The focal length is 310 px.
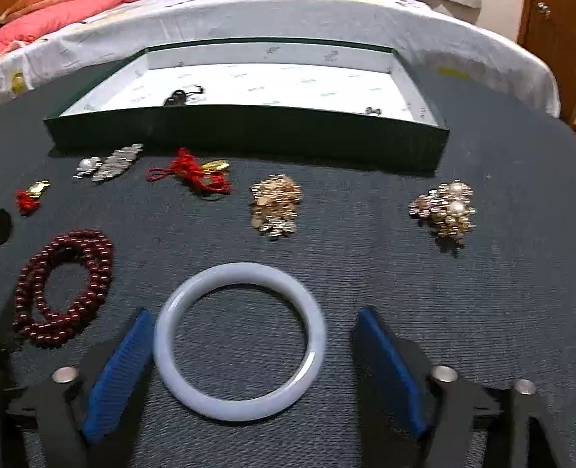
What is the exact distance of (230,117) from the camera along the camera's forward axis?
7.41 inches

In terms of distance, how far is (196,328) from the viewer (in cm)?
12.4

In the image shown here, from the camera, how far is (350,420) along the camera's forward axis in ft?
0.327

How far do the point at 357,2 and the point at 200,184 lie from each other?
49.2cm

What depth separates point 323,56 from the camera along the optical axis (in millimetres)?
330

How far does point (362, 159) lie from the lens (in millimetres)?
202

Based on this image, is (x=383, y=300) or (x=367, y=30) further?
(x=367, y=30)

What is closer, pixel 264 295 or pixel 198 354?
pixel 198 354

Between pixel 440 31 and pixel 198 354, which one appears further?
pixel 440 31

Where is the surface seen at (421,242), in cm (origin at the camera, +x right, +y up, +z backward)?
(7.3, -0.5, -15.9)

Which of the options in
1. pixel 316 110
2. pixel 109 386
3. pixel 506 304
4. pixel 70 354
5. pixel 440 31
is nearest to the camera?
pixel 109 386

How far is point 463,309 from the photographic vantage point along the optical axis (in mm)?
131

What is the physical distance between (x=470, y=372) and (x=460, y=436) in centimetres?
7.4

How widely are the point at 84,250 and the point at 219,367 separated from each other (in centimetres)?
9.8

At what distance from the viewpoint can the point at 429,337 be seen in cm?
12.2

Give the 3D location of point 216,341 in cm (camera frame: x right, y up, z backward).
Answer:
(-2.9, -4.5, -12.0)

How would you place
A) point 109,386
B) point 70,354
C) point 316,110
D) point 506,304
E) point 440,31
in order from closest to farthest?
1. point 109,386
2. point 70,354
3. point 506,304
4. point 316,110
5. point 440,31

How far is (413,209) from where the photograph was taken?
0.175 metres

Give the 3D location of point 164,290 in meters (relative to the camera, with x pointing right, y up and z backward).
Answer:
(-0.057, -0.027, -0.135)

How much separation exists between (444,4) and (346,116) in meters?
1.964

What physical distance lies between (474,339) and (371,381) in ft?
0.184

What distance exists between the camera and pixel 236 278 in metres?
0.136

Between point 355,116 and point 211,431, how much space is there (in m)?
0.181
